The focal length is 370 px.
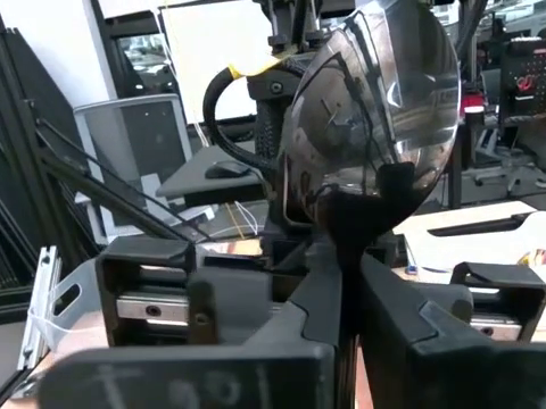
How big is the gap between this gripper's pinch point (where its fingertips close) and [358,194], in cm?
2.8

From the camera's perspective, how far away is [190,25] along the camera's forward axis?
9.442 ft

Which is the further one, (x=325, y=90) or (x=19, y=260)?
(x=19, y=260)

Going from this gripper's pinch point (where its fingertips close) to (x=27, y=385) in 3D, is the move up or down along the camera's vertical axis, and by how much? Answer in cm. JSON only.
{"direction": "down", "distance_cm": 17.7}

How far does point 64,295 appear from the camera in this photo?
1.641ft

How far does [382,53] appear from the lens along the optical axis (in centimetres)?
8.5

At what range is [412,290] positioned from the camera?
3.02 inches

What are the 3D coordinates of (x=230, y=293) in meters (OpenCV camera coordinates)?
(-0.016, 0.034, 0.145)

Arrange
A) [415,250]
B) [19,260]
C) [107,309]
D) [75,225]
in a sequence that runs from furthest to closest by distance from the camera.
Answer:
[19,260], [75,225], [415,250], [107,309]

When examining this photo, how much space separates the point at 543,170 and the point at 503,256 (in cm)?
290.8

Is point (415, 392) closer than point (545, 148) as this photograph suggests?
Yes

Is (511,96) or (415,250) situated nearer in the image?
(415,250)

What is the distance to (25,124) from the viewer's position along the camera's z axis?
48.5 centimetres

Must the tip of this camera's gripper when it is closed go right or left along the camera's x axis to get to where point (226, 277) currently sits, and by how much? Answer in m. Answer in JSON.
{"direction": "left", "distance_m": 0.041}

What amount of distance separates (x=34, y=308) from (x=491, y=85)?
2.300 m

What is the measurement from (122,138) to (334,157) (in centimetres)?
189.1

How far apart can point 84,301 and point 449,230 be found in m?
0.546

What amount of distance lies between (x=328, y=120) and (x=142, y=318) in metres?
0.126

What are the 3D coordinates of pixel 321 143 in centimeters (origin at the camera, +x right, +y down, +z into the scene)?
(1.2, -1.5, 9.3)

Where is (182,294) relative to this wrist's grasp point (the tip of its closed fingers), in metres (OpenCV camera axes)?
(-0.062, 0.021, 0.057)

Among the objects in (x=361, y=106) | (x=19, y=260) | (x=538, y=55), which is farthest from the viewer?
(x=19, y=260)

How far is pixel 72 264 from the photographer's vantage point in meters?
0.546

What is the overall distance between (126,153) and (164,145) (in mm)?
173

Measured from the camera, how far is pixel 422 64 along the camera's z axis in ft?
0.273

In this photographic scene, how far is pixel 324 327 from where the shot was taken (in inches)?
2.49

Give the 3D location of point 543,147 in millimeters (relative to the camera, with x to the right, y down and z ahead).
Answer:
(2057, -440, 2572)

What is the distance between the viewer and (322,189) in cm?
9.2
